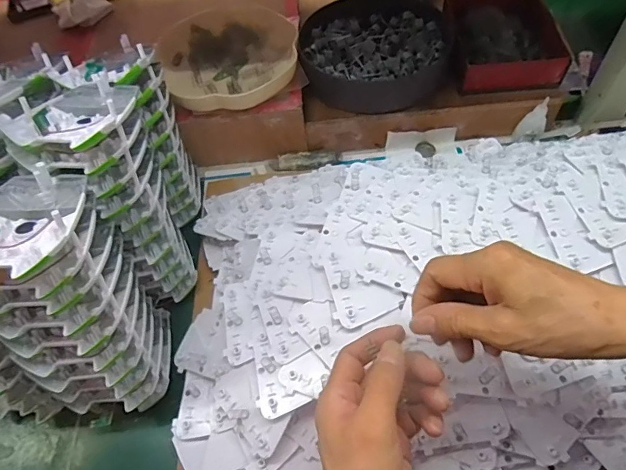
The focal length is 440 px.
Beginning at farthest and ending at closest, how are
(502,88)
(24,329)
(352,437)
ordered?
(502,88)
(24,329)
(352,437)

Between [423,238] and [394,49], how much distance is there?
336 millimetres

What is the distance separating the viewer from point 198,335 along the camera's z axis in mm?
478

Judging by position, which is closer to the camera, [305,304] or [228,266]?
[305,304]

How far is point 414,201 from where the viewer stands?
468 mm

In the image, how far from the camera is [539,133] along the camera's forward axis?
601 mm

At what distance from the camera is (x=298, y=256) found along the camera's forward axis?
0.461 m

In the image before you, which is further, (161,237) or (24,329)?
(161,237)

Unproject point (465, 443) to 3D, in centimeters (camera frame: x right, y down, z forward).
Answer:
(13.4, 18.2, 39.0)

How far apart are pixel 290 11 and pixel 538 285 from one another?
1.954ft

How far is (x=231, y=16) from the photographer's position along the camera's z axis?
25.57 inches

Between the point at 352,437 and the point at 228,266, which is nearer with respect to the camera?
the point at 352,437

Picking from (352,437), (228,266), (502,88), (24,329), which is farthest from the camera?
(502,88)

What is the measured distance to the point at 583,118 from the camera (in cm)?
61.3

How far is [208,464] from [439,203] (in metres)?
0.339

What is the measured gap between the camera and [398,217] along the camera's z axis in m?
0.457

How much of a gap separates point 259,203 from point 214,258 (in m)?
0.087

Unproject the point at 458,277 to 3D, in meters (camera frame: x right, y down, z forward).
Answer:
(0.098, 0.029, 0.301)

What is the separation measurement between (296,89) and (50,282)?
39.2 centimetres

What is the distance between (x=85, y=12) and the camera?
72.4 centimetres

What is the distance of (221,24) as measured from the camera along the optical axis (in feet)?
2.127

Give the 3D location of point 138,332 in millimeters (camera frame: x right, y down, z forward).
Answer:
(-167, 92, 425)

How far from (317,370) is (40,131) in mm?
319
